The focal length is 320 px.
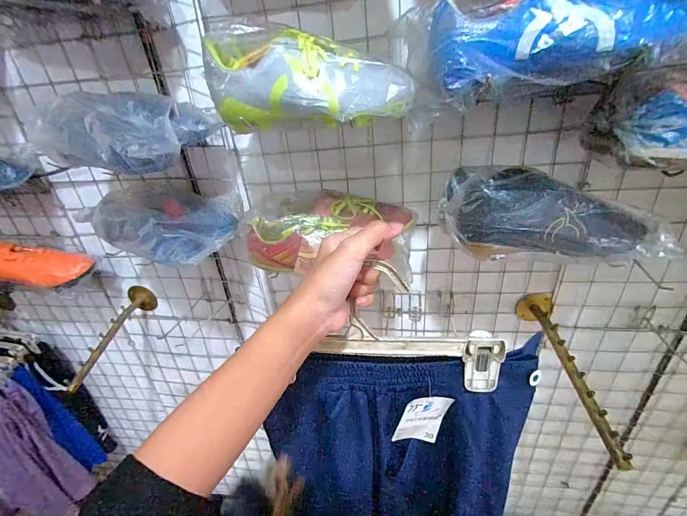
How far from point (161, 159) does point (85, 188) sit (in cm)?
39.0

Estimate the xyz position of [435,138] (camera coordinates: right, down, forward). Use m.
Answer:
(0.153, -0.197, 0.534)

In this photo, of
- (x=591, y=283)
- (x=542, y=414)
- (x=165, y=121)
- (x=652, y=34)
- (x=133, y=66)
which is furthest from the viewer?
(x=542, y=414)

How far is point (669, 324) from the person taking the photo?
641mm

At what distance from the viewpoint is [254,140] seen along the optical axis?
0.58 meters

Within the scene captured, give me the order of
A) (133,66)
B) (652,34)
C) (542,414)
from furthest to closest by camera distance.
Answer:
(542,414) > (133,66) > (652,34)

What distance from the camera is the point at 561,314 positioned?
664mm

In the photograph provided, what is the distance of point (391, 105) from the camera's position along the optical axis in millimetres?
334

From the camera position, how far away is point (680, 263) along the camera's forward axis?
1.890ft

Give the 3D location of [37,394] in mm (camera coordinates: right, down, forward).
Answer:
(-816, 364, 860)

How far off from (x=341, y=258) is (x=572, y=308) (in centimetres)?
62.4

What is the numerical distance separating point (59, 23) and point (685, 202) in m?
1.06

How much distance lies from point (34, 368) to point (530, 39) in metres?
1.24

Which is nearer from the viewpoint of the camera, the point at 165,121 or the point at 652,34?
the point at 652,34

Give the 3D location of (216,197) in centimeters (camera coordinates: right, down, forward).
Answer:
(-23.7, -11.3, 60.0)

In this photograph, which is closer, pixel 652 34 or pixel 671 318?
pixel 652 34

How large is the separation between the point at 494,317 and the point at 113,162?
0.73 m

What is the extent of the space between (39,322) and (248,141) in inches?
35.88

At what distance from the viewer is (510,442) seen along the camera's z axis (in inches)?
14.01

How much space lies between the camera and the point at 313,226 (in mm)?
464

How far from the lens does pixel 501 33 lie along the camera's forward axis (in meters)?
0.33

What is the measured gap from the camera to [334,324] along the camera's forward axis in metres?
0.27
